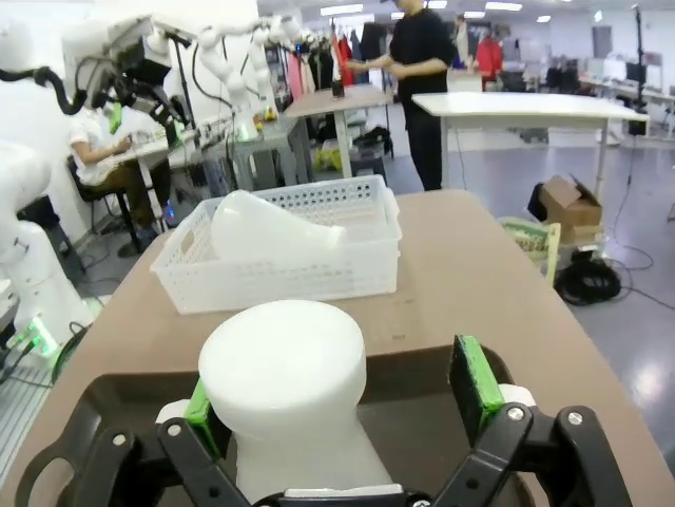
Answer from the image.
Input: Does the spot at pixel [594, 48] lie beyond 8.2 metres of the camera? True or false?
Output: False
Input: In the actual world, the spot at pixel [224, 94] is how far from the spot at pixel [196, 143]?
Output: Roughly 0.41 metres.
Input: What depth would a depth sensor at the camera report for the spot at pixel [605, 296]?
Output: 1.61 metres, roughly.
